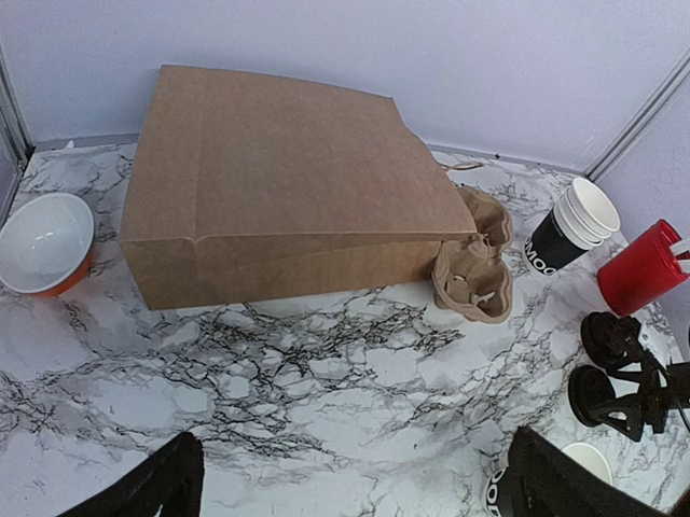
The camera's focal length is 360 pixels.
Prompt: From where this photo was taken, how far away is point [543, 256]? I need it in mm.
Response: About 466 mm.

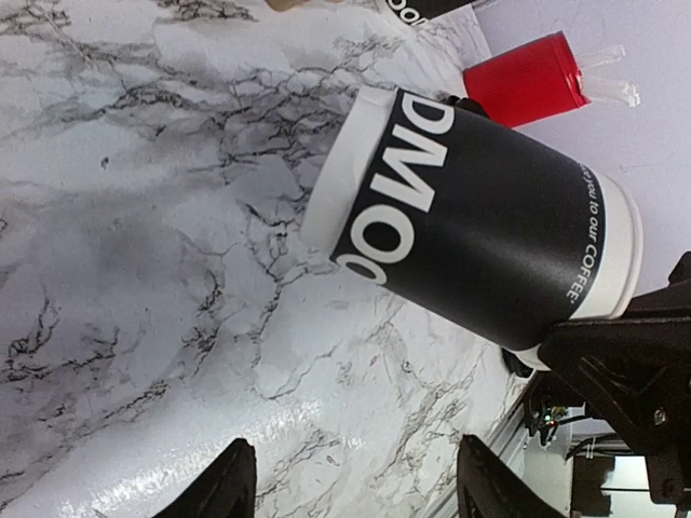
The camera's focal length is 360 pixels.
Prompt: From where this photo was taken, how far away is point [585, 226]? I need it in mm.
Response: About 101 mm.

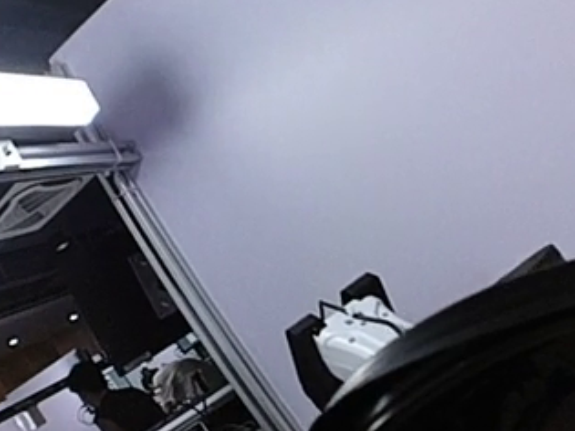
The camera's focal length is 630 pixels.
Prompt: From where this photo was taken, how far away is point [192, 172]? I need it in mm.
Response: About 824 mm.

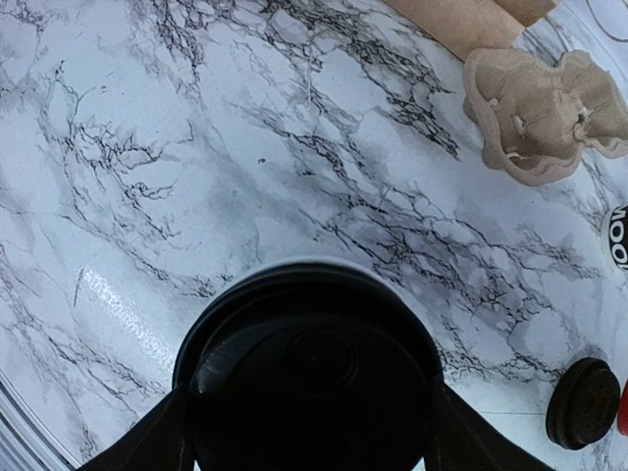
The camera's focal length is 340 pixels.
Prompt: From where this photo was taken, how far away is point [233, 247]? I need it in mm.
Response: About 213 mm.

